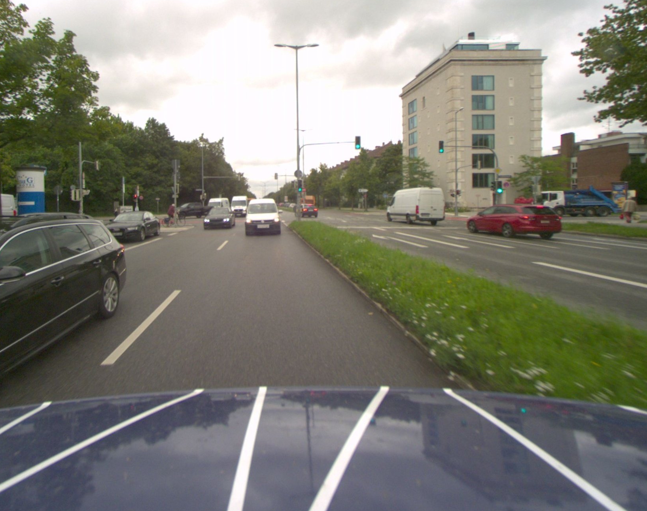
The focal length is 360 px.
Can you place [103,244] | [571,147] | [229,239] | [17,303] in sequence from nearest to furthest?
[17,303] < [103,244] < [229,239] < [571,147]

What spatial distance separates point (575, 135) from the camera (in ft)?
226

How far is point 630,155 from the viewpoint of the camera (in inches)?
2414

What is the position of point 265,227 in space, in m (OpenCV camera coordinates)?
(-2.88, -1.32, 16.77)

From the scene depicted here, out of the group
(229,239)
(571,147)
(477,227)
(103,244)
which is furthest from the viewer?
(571,147)

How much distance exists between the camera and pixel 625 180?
191ft

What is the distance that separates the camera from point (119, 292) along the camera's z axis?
17.1ft

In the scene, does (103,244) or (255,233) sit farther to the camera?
(255,233)

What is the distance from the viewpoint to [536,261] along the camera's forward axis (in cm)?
1081

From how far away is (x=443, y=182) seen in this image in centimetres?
5772

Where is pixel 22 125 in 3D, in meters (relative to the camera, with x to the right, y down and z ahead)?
(-9.47, -4.01, 9.47)

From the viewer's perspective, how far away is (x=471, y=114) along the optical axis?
5373 cm

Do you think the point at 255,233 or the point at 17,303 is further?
the point at 255,233

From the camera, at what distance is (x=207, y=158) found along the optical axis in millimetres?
57771

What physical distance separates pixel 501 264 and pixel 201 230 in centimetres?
1806

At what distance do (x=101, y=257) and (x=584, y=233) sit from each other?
21.8 meters

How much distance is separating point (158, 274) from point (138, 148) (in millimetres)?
55390

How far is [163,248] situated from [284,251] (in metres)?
5.01

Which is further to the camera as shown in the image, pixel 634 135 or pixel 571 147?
pixel 571 147

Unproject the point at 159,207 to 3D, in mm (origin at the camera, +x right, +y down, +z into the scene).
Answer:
(-25902, -7413, 52529)

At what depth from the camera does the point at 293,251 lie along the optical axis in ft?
40.2

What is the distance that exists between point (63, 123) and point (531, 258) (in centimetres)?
1428

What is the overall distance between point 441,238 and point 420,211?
8511 mm
